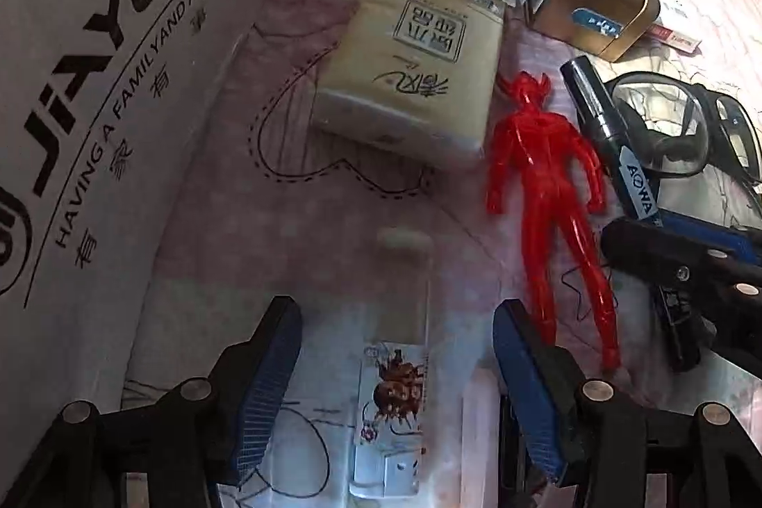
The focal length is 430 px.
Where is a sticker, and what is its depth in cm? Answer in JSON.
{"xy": [396, 350], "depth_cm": 11.9}
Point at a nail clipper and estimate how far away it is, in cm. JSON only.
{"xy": [486, 461], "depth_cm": 9.7}
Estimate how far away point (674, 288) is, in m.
0.117
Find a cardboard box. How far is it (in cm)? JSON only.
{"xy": [48, 71], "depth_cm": 4.7}
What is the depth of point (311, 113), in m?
0.135
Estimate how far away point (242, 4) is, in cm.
12.7
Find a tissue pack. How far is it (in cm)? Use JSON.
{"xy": [417, 71], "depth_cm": 13.2}
